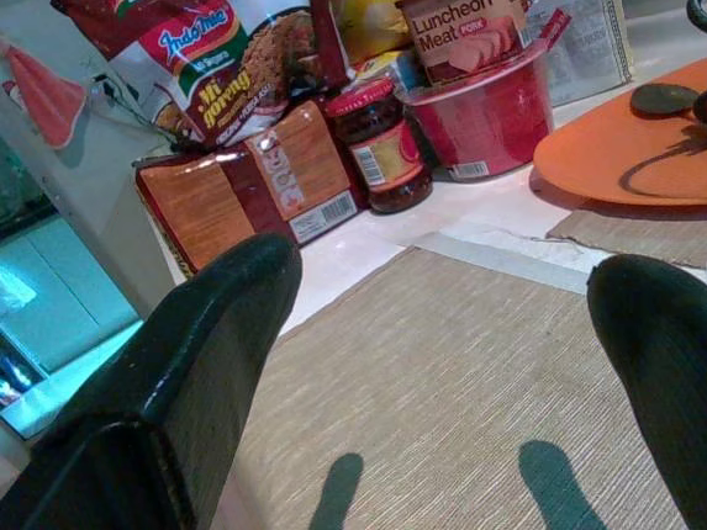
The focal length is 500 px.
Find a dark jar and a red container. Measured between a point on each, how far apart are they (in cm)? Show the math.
Dark jar: at (365, 114), depth ~ 39.6 cm
Red container: at (484, 122), depth ~ 38.5 cm
Difference in the image plane ~ 9.3 cm
Depth difference = 39.6 - 38.5 = 1.1 cm
Total distance = sqrt(difference in the image plane**2 + depth difference**2) = sqrt(9.3**2 + 1.1**2) = 9.4 cm
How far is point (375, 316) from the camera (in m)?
0.30
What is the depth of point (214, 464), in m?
0.07
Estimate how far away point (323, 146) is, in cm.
42.9
